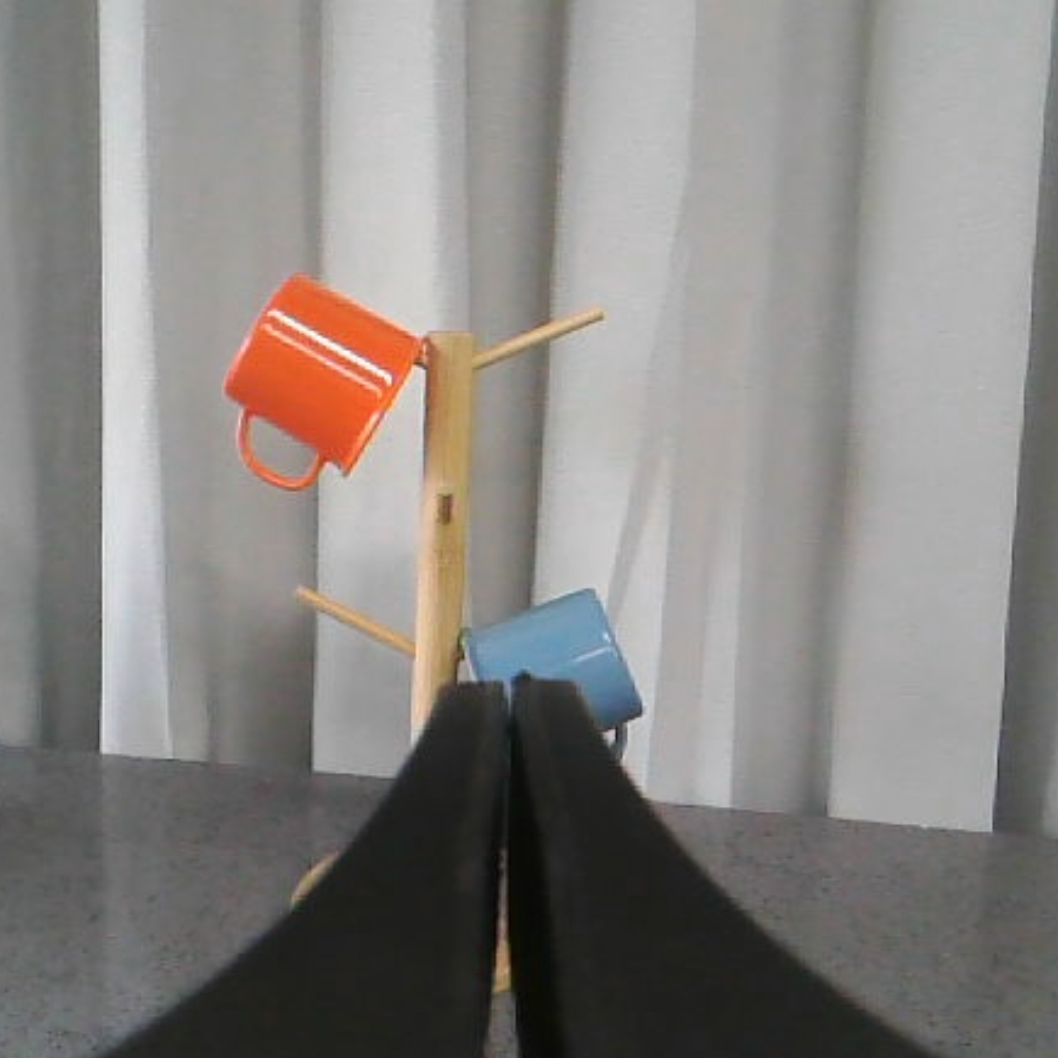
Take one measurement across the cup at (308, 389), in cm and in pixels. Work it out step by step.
Physical size: about 6.6 cm
Endpoints: (239, 350), (374, 427)
Size in pixels = sqrt((374 - 239)^2 + (427 - 350)^2) = 155 px
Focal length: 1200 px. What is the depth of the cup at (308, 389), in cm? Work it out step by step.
Distance = focal length * physical size / size in pixels = 1200 * 6.6 / 155 = 51.1 cm
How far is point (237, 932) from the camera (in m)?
0.573
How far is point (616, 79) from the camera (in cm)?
63.2
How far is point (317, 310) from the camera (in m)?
0.508
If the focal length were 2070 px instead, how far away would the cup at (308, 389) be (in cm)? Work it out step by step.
Distance = focal length * physical size / size in pixels = 2070 * 6.6 / 155 = 88.1 cm
